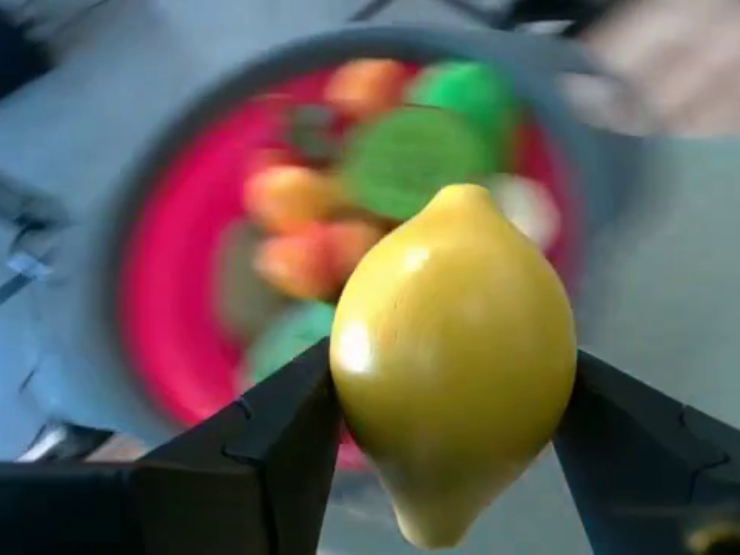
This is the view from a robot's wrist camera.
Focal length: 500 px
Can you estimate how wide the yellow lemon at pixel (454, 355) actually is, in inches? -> Approx. 1.8 in
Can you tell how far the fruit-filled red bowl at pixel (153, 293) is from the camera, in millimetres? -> Approx. 211 mm
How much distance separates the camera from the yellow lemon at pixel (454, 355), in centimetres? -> Approx. 7.6 cm
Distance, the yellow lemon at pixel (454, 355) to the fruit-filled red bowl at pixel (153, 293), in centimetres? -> Approx. 17.5 cm
